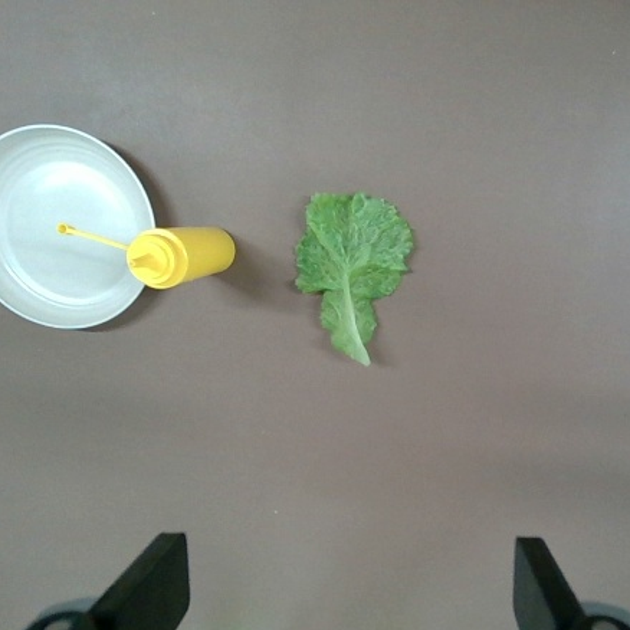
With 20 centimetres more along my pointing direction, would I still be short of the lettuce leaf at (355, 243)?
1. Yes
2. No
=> 1
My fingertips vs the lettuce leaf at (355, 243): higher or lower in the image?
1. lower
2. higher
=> 1
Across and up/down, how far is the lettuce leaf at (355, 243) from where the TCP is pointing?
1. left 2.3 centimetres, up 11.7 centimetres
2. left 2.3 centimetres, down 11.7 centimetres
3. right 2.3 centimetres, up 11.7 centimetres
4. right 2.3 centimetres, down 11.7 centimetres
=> 1
